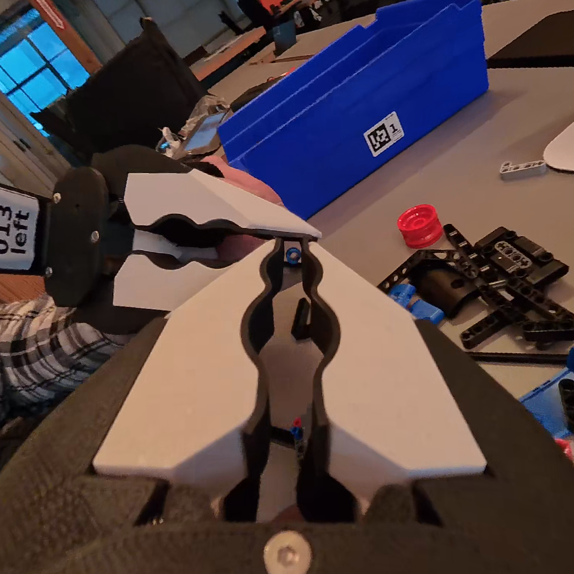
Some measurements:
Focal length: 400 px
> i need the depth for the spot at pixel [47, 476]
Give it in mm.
63
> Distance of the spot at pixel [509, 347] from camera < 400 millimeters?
yes
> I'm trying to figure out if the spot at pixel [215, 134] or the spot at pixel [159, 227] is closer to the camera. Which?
spot at pixel [159, 227]
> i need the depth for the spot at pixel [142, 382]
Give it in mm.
78
